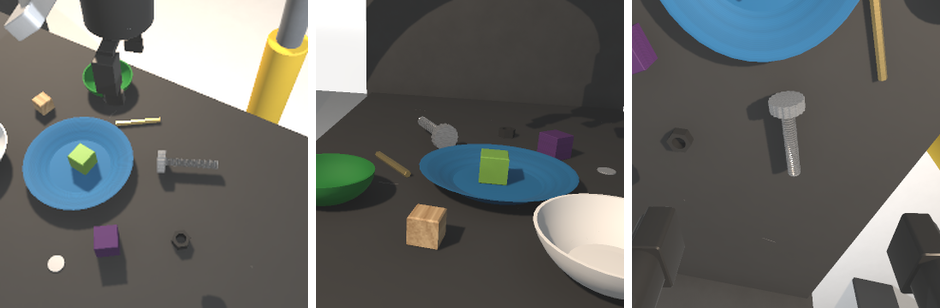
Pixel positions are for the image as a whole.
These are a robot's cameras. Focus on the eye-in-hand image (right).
Which is nearer the gripper, the nut or the bolt? Tell me briefly.

That's the bolt.

The driver bit: still ahead of the fingertips after they advance 30 centimetres in the direction they face?

nope

The driver bit: left or right of the hand? Tell me briefly.

Hmm, right.

